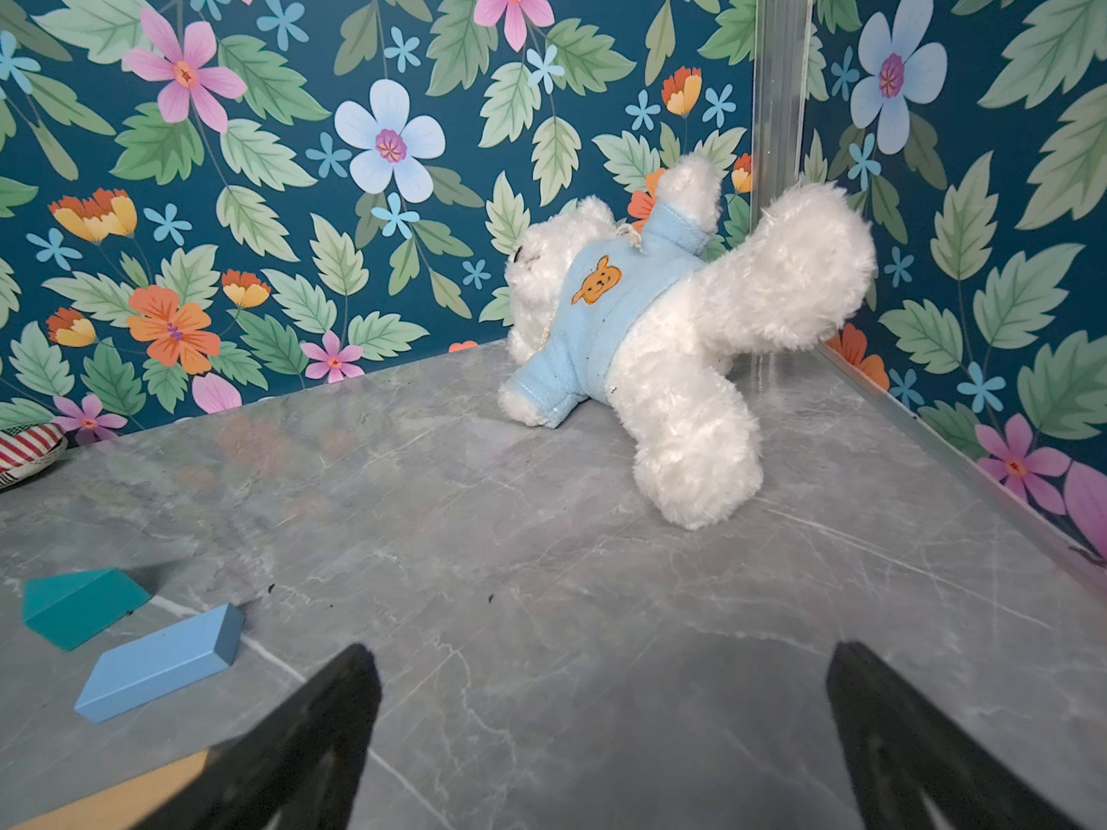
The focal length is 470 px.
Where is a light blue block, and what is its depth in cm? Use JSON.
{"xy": [184, 652], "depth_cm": 23.4}
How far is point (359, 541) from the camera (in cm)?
29.3
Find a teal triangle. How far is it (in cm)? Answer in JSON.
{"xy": [50, 589], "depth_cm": 26.4}
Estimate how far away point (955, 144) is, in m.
0.279
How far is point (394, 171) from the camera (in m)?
0.408
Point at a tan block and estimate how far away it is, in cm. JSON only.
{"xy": [133, 793], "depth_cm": 18.4}
